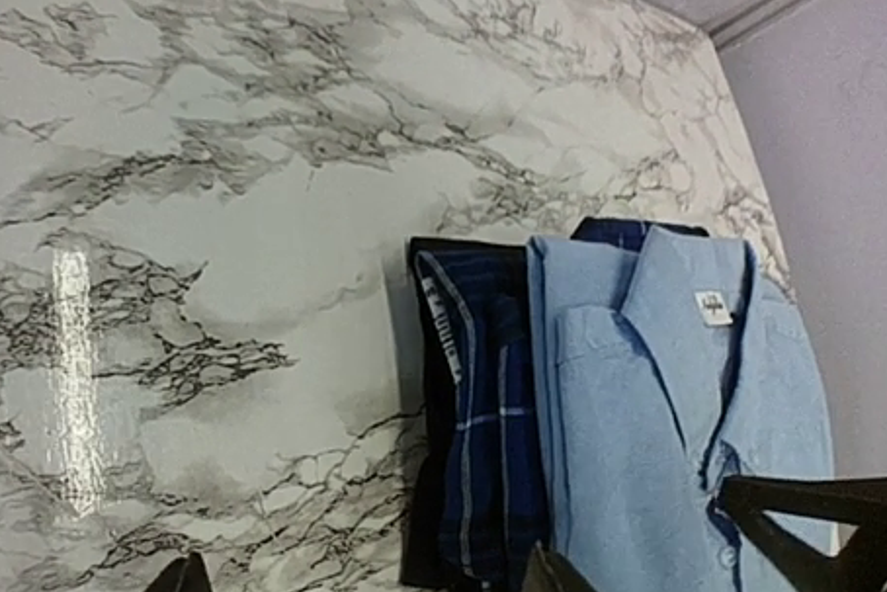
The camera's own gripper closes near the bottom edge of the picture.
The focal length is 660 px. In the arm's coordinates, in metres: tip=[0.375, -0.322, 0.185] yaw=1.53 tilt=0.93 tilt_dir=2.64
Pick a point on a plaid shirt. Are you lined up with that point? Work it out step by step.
Plaid shirt: at (487, 428)
Where the gripper would land if lowered vertically: (144, 526)
Error right in the image ~ 0.133 m
Error up in the image ~ 0.041 m
Image right, in the arm's axes = (cos(yaw), sin(yaw)) = (cos(1.53), sin(1.53)) = (0.041, 0.999)
Image up, in the arm's axes = (-sin(yaw), cos(yaw)) = (-0.999, 0.041)
Move = error right * image right + error up * image up = 0.133 * (0.041, 0.999) + 0.041 * (-0.999, 0.041) = (-0.036, 0.135) m
Goal = tip + move = (0.375, -0.322) + (-0.036, 0.135) = (0.339, -0.187) m
Length of the move = sqrt((-0.036)**2 + 0.135**2) = 0.140 m
Lined up (within 0.02 m)? 0.140 >= 0.02, so no
